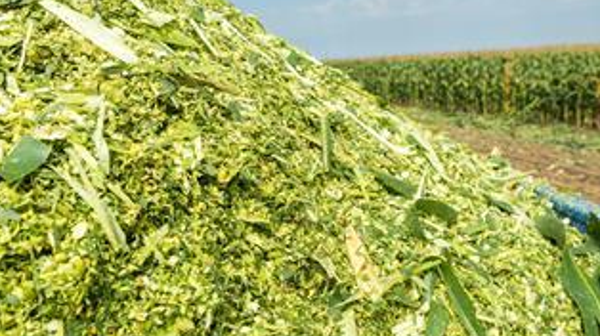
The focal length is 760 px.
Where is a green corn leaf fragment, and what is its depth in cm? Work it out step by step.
Pixel: (90, 31)
Edges: (41, 0), (136, 60)
Size in the image = √((136 - 41)² + (60 - 0)²) = 112 px
True size ≈ 15.0 cm
Distance from the camera = focal length × true size / size in the image = 760 × 15.0 / 112 = 101.8 cm
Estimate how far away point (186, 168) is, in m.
0.91
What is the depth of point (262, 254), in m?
0.92
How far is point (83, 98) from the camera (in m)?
0.92
